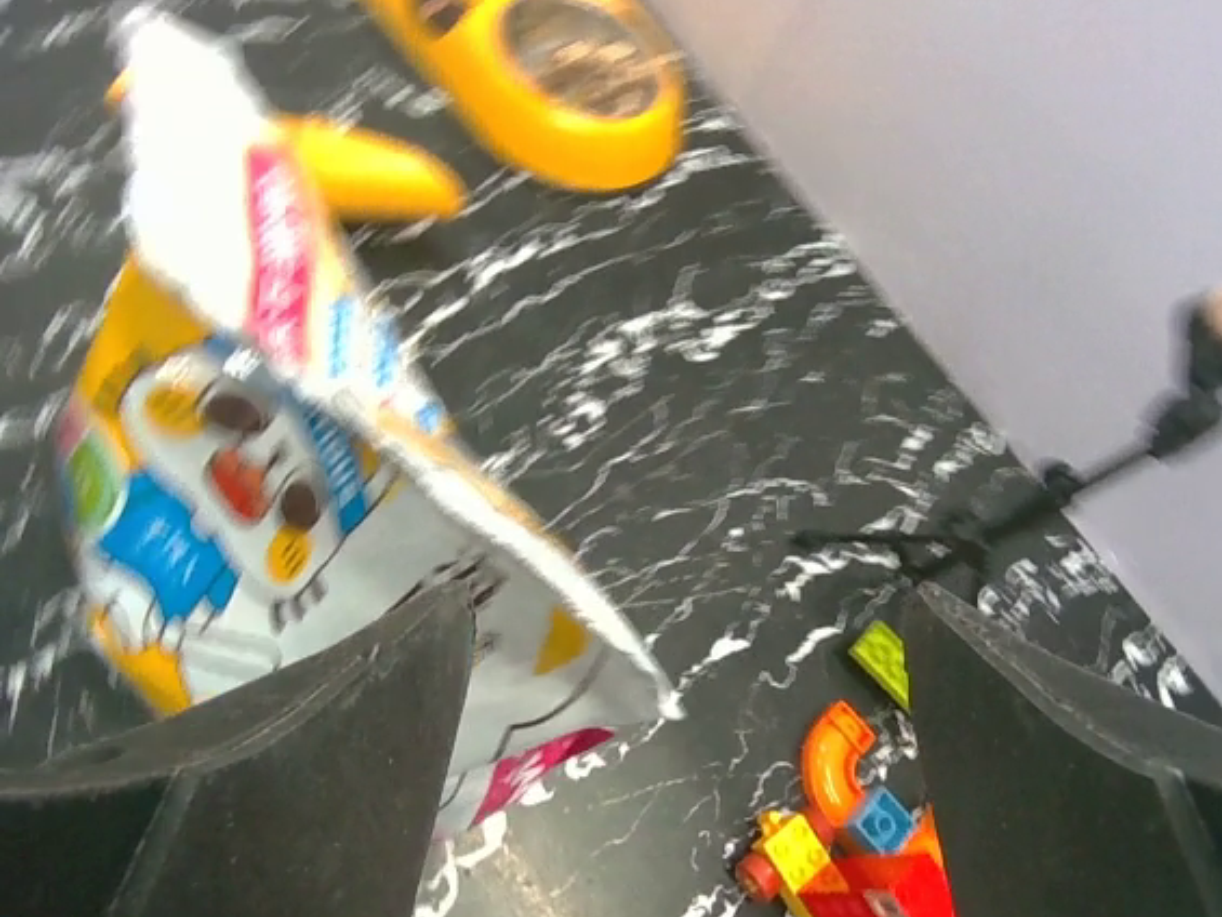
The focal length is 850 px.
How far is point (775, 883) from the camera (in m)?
0.493
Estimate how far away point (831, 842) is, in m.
0.521
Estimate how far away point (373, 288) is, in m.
0.576
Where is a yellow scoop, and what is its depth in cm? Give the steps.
Position in the image: (377, 178)
Edges: (355, 221), (379, 135)
Apparent size = √((379 − 355)² + (221 − 135)²) = 89 px
True size ≈ 5.8 cm
Depth = focal length × true size / apparent size = 850 × 5.8 / 89 = 55.4 cm
